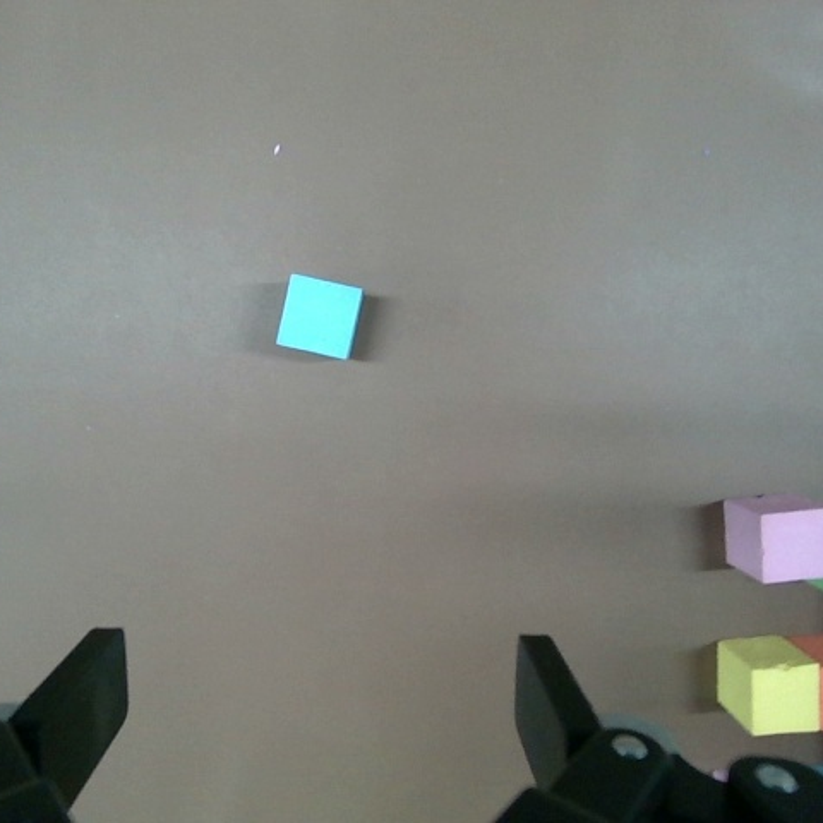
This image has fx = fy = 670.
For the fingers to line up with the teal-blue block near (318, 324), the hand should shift 28 mm to the left.
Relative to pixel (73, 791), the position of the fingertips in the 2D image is higher.
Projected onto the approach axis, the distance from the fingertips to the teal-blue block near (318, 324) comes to 390 mm.
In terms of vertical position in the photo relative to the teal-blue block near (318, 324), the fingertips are further down.
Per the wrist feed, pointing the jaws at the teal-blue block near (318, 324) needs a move up.
